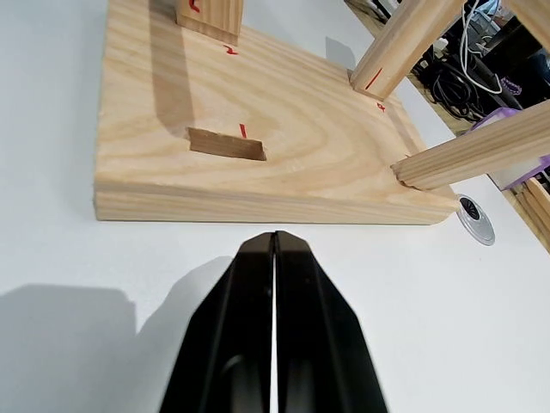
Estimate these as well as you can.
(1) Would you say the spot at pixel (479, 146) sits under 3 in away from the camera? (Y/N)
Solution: N
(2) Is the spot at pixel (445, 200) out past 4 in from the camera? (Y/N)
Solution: Y
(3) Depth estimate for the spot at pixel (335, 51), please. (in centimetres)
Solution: 30.1
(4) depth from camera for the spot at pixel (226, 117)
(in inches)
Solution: 5.4
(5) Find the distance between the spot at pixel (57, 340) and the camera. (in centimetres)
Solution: 8.7
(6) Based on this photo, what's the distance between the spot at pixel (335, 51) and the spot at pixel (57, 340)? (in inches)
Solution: 13.8
